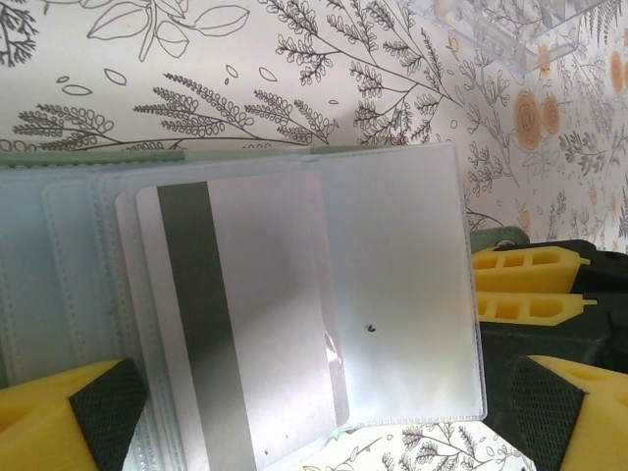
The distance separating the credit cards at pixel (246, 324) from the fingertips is 27 millimetres.
